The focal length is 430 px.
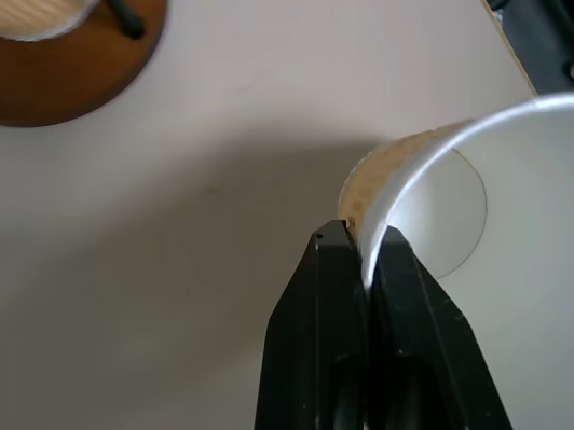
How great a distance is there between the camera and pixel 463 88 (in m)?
0.175

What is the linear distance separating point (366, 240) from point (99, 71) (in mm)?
135

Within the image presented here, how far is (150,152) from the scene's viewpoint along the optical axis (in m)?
0.166

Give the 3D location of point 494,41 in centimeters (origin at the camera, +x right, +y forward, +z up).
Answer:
(8.8, 17.4, 7.4)

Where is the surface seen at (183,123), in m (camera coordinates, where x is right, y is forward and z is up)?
(-0.040, 0.168, 0.036)

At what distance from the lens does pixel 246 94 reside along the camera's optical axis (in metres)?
0.170

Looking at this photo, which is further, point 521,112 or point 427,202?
point 427,202

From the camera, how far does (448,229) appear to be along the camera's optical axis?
0.535 feet

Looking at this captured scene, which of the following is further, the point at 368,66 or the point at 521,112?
the point at 368,66

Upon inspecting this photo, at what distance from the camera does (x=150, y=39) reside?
0.164m

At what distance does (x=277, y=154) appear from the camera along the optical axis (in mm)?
168

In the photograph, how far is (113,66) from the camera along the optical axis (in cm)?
16.1

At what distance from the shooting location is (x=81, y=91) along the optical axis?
0.160 metres

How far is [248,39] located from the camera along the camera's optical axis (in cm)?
17.2

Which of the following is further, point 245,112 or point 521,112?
point 245,112

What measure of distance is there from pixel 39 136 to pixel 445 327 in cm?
16.3

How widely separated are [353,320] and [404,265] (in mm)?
15

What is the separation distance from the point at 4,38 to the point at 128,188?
0.073 m

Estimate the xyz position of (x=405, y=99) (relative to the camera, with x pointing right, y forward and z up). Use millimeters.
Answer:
(49, 173, 48)

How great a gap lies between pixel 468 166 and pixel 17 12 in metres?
0.168
